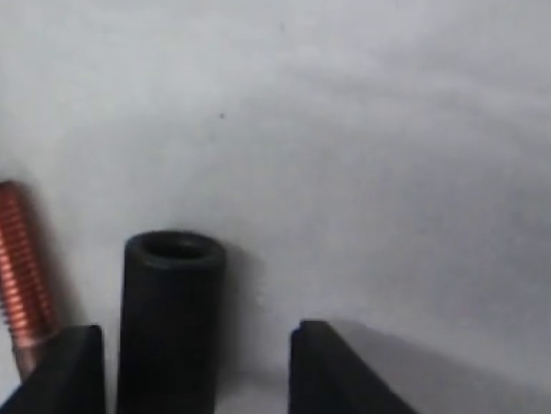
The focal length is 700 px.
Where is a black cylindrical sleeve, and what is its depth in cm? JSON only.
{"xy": [171, 338], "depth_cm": 10.8}
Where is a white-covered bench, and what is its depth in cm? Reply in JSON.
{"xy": [412, 60], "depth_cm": 10.8}
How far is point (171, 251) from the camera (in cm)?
11.4
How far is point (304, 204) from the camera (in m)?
0.116
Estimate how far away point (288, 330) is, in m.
0.121
